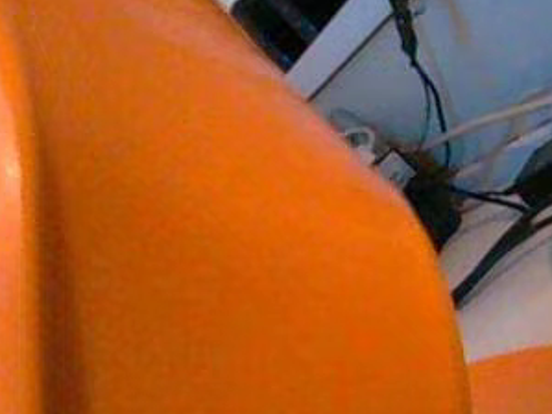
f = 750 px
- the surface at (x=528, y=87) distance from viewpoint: 0.588 m
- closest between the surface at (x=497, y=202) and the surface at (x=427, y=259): The surface at (x=427, y=259)
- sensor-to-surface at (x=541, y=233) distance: 0.537 m
